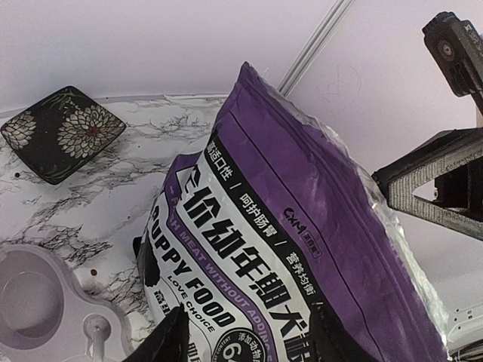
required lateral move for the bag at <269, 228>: right
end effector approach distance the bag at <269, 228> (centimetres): 8.6
